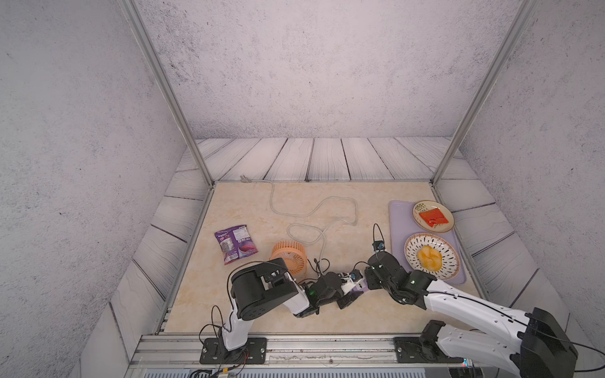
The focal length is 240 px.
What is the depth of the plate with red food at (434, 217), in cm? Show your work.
Actual size ≈ 17.5 cm
Edge pixels: (413, 217), (454, 217)
Apparent size = 454 − 413 = 41 px
Depth = focal length × actual size ÷ apparent size = 240 × 17.5 ÷ 41 = 102.4 cm
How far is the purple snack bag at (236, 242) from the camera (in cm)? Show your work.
Actual size ≈ 13.0 cm
Edge pixels: (220, 248), (251, 236)
Apparent size = √((251 − 220)² + (248 − 236)²) = 33 px
Depth = focal length × actual size ÷ apparent size = 240 × 13.0 ÷ 33 = 94.5 cm
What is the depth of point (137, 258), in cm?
74.6
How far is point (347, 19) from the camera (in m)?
0.750
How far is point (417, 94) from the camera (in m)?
0.931
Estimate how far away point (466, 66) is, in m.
0.857
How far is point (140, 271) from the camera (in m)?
0.761
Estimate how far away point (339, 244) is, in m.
1.005
